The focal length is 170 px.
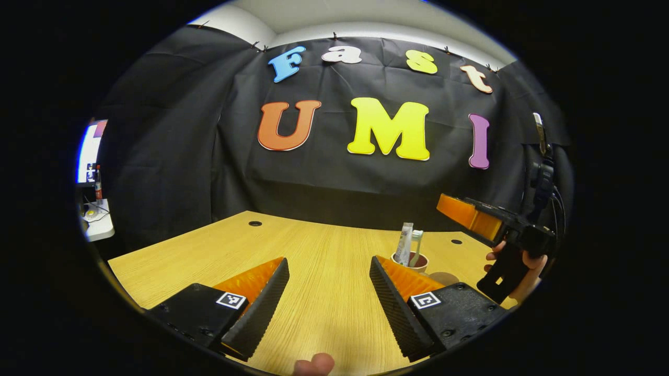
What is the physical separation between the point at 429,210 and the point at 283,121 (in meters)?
0.785

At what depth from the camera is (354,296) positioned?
0.874ft

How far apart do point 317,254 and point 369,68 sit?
0.905m

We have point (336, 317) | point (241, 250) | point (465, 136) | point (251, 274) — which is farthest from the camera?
point (465, 136)

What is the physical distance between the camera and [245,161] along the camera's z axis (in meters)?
0.681

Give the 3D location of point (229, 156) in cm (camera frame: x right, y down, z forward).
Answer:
(-49.0, -19.0, 66.6)

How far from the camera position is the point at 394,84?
0.578 metres

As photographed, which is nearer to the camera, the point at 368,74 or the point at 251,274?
the point at 251,274

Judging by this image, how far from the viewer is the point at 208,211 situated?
2.110 feet

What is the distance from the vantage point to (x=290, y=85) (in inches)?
25.05

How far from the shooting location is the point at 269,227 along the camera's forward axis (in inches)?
22.25

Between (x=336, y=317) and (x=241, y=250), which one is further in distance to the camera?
(x=241, y=250)

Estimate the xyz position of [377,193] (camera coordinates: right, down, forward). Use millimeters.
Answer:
(180, 6, 660)

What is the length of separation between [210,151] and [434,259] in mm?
1016

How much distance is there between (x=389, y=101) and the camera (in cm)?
59.7

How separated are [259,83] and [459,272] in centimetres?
119.9

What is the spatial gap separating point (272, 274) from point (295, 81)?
875mm

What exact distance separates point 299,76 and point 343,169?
583 mm

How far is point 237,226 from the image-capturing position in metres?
0.524

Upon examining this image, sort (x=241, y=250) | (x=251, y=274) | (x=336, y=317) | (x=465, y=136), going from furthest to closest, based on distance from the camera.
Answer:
(x=465, y=136)
(x=241, y=250)
(x=336, y=317)
(x=251, y=274)

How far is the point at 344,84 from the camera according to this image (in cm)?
61.1

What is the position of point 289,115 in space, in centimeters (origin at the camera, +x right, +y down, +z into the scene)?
(-19.0, -38.7, 65.4)

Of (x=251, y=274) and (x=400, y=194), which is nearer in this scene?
(x=251, y=274)
